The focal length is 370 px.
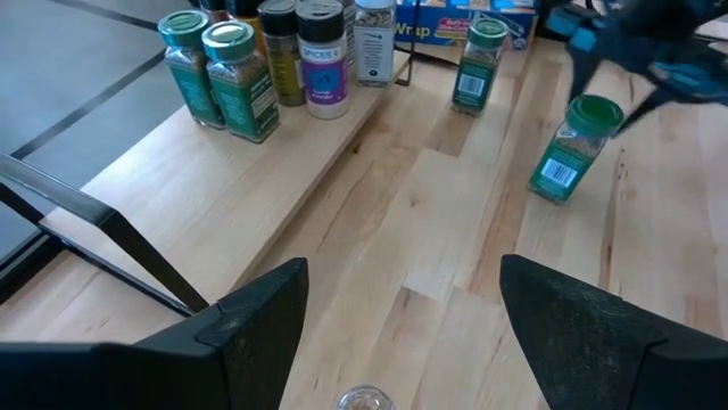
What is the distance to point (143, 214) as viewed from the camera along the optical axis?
33.1 cm

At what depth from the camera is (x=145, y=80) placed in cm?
194.3

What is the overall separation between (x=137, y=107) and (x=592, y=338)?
84.92 inches

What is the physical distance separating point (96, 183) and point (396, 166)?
1.008ft

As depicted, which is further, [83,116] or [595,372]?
[83,116]

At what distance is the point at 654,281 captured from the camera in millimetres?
340

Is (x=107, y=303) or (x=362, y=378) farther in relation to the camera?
(x=107, y=303)

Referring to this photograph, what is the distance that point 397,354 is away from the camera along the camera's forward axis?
0.301 metres

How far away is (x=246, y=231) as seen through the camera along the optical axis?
0.322m

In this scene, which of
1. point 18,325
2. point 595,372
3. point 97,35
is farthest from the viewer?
point 97,35

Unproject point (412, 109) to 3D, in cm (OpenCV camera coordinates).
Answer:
(6.1, -13.1, 49.1)

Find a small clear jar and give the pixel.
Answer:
(364, 400)

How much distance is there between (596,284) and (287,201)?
297 mm

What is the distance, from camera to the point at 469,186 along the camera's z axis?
41.0cm

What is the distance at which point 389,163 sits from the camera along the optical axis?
16.98 inches

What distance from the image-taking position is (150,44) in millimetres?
2160

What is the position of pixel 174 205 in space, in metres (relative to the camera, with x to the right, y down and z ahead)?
(-0.177, -0.002, 0.338)

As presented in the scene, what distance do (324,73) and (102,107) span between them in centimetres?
194.5
